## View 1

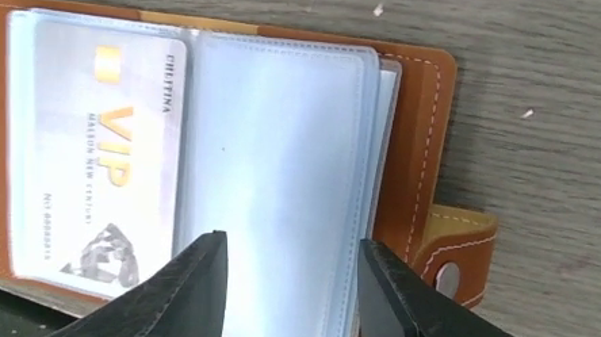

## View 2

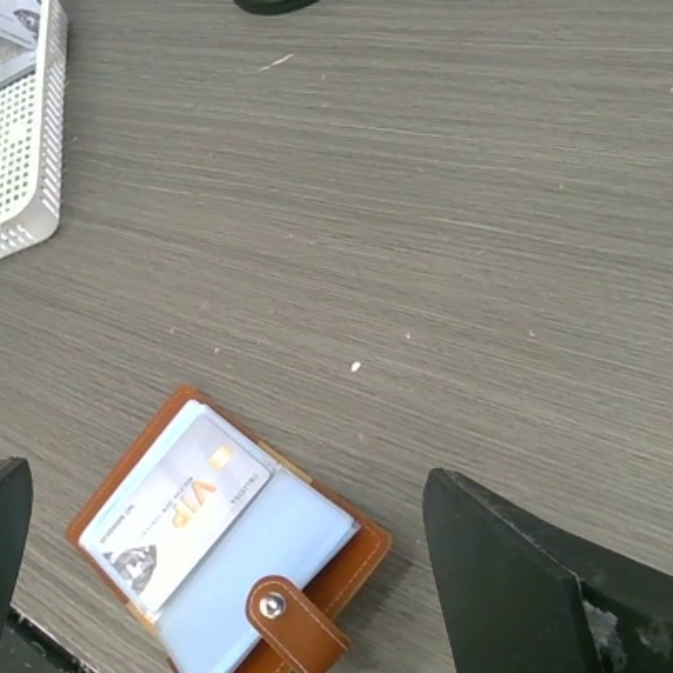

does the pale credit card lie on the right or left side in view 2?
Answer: left
